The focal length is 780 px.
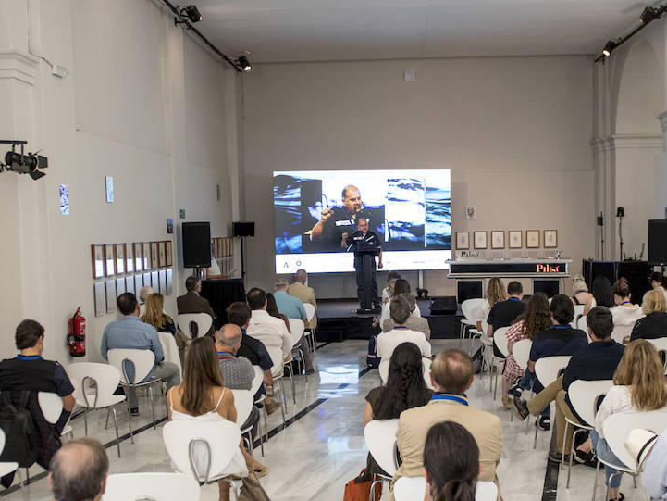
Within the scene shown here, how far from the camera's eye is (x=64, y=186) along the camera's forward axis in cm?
790

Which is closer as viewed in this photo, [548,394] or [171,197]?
[548,394]

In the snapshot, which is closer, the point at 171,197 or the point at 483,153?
the point at 171,197

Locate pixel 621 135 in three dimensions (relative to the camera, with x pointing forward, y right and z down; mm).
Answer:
(14880, 5592, -2221)

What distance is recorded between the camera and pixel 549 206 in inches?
640

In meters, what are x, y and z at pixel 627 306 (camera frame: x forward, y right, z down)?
(8.15, 3.16, 0.60)

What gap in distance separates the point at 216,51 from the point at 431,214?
5226 mm

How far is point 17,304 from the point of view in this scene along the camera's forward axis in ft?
23.2

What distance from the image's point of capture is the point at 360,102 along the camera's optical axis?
1649cm

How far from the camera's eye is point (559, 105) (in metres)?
16.1

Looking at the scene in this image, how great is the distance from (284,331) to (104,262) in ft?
7.94

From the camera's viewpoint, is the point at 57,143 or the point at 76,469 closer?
the point at 76,469

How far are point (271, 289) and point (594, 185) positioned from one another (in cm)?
718

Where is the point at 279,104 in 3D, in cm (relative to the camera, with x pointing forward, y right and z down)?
(1666, -112, -309)

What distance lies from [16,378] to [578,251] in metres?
13.4

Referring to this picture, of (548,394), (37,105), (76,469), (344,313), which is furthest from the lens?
(344,313)

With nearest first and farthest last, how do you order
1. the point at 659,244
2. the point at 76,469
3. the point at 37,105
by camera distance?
the point at 76,469
the point at 37,105
the point at 659,244

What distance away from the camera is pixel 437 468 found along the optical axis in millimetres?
2502

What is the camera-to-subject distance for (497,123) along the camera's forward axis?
16235 mm

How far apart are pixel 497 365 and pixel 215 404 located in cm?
548

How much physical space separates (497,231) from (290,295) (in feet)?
26.1

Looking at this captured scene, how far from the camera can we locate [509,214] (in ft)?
53.3

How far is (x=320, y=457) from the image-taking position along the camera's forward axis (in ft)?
20.6
